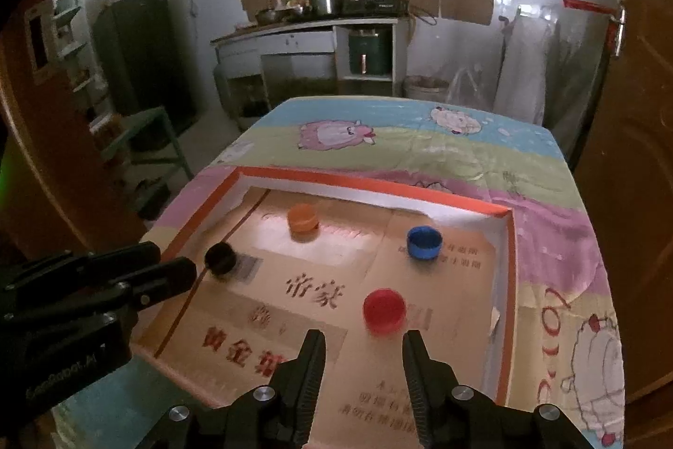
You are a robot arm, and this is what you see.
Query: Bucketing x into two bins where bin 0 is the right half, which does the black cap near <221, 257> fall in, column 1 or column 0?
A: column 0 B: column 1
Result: B: column 1
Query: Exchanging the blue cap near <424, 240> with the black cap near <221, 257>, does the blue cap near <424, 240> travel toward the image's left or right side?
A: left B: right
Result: A: left
